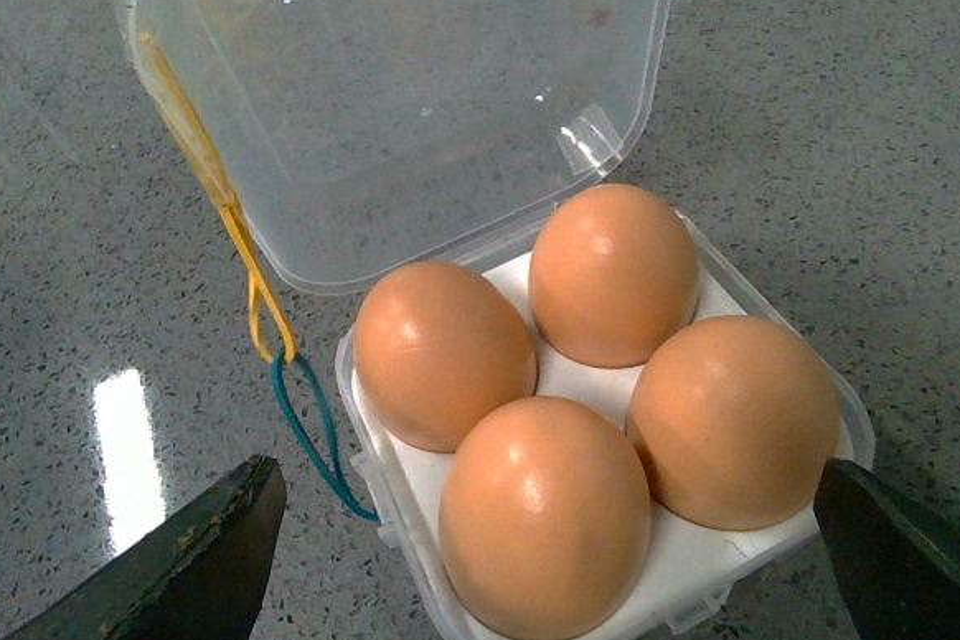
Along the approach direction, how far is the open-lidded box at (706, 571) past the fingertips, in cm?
0.9 centimeters

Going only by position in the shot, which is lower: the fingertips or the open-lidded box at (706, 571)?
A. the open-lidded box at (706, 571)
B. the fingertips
A.

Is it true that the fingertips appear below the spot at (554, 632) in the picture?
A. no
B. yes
A.

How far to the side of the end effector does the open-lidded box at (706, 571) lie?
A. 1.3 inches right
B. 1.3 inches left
A.

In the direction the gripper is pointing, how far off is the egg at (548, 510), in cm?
0.6 centimeters

